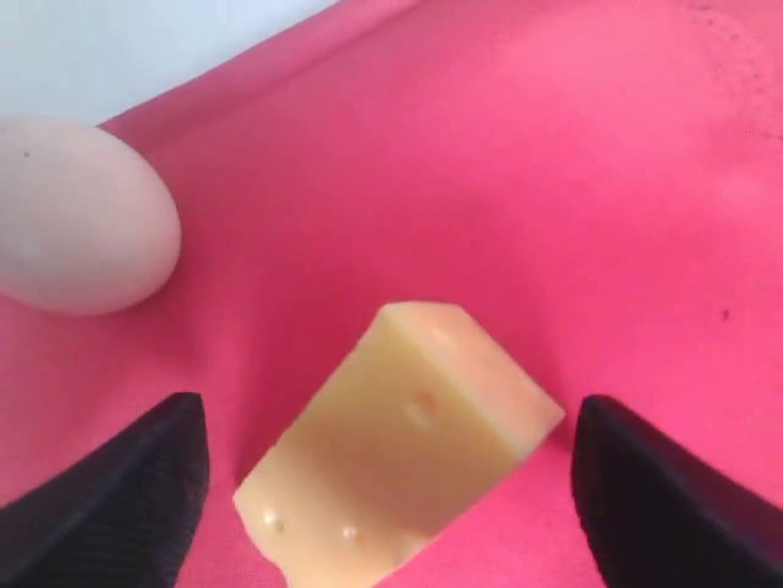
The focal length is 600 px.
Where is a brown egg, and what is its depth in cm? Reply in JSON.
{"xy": [88, 213], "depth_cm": 12.1}
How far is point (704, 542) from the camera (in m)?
0.074
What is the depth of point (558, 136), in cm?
14.5
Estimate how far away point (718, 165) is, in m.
0.140
